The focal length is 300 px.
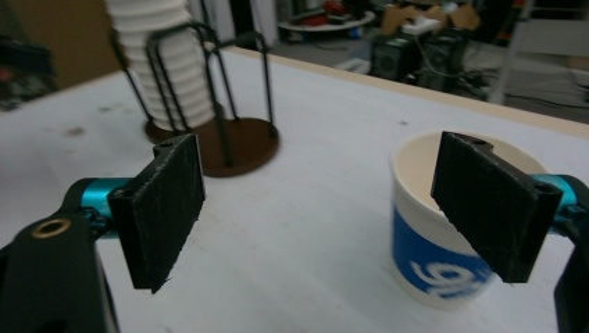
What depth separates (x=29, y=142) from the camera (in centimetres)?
40.5

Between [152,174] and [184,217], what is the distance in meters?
0.02

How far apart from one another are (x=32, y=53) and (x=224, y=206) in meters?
0.22

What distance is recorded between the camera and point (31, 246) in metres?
0.06

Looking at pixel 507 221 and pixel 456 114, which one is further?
pixel 456 114

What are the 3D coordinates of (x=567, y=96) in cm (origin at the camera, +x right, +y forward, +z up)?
(149.2, 164.0, 38.1)

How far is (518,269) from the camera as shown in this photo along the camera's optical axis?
0.07 metres

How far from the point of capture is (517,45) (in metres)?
1.43

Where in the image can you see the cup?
(445, 229)

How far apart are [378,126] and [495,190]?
295 millimetres

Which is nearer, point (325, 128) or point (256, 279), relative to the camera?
point (256, 279)

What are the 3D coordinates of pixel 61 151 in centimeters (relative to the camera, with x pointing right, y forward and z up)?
(-29.4, 37.8, 1.8)

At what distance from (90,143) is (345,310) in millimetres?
375

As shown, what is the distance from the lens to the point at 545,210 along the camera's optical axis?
0.213 ft

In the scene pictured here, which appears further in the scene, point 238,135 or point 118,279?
point 238,135

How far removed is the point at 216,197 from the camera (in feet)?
0.94

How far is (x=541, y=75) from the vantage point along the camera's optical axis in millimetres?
1863

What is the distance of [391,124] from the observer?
366 mm
